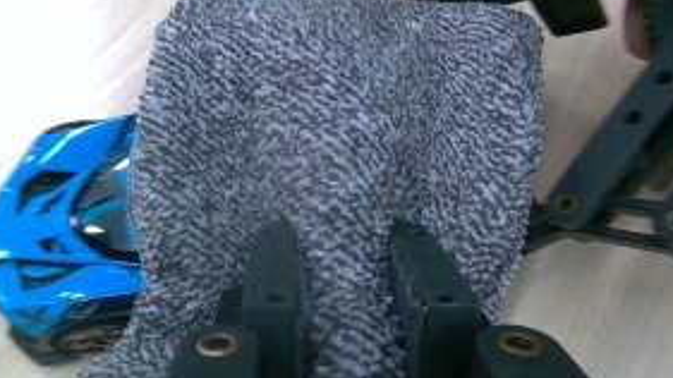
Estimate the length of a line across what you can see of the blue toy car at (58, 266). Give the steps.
Real span ≈ 6.9 cm
Endpoints: (54, 128), (61, 359)
Apparent span = √((61 - 54)² + (359 - 128)²) = 231 px
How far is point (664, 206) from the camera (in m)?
0.111
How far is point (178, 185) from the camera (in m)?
0.113
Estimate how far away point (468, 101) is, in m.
0.114
